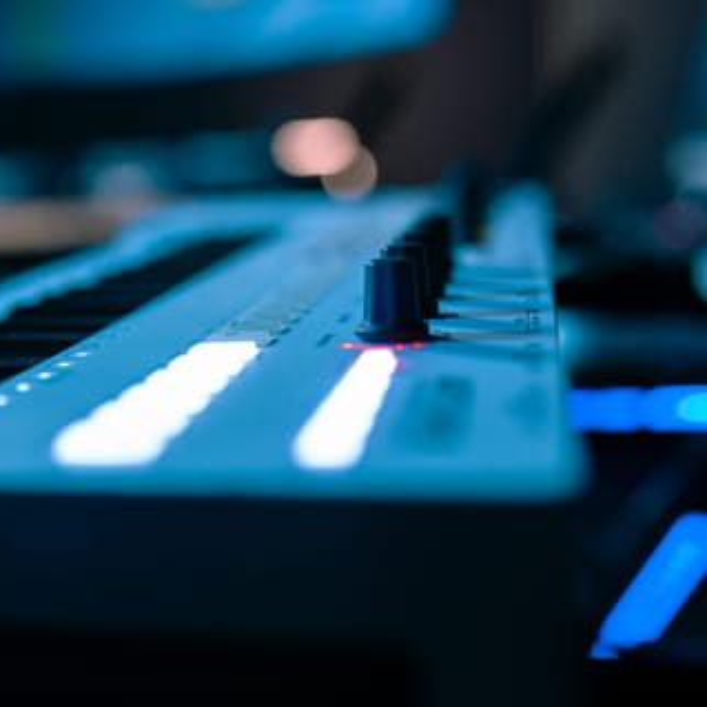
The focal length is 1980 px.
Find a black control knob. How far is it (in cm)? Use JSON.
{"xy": [391, 302], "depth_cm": 39.3}
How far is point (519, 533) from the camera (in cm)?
28.8
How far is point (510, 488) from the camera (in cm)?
28.9
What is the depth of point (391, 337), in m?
0.392
